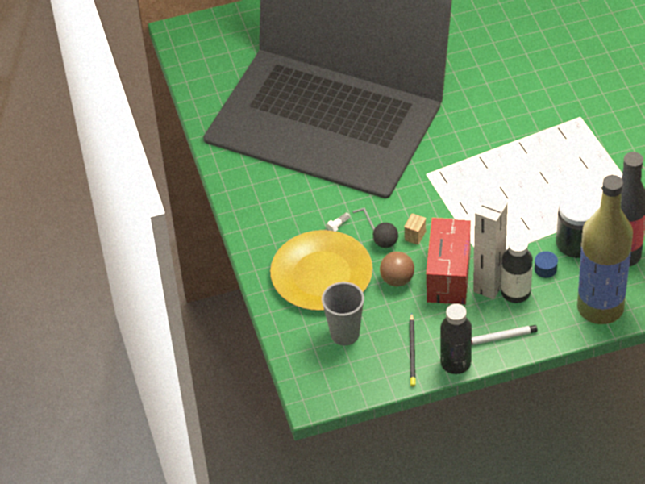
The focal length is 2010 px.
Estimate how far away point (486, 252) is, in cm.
316.7
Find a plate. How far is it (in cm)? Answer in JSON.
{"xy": [318, 266], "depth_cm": 330.6}
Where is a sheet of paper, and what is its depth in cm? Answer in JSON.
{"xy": [527, 178], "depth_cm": 341.1}
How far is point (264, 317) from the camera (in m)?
3.249
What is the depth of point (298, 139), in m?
3.478
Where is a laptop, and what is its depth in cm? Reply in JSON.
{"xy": [339, 89], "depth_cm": 354.9}
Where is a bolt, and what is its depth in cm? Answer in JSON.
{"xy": [337, 222], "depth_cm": 335.1}
